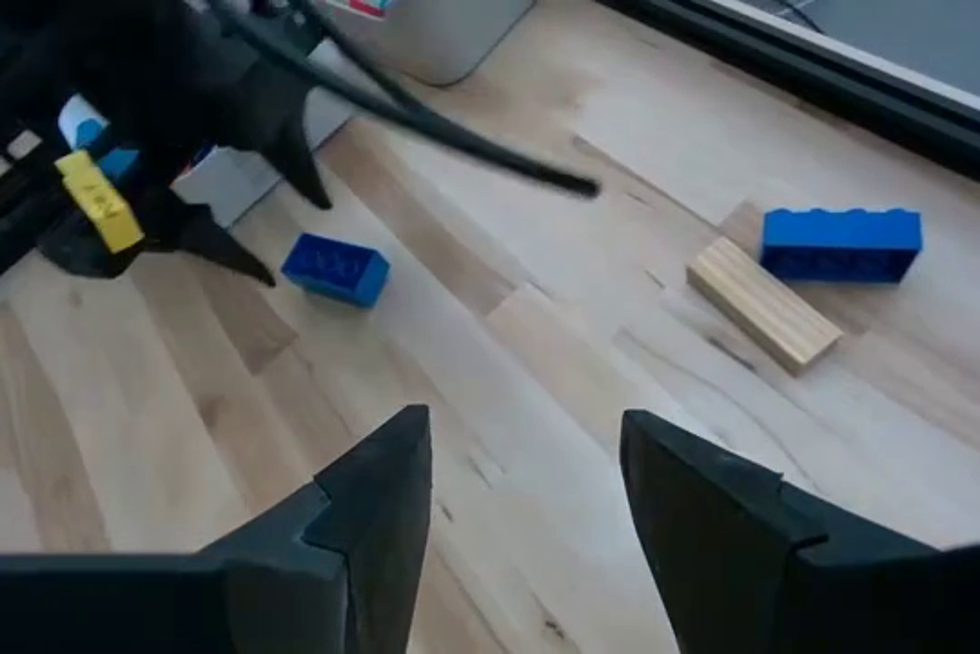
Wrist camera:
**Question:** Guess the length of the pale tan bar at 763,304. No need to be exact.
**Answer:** 8 cm.

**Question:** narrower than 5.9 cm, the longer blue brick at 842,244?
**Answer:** Yes.

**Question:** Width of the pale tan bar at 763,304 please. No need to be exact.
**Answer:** 3 cm.

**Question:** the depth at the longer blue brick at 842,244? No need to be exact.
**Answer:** 27 cm.

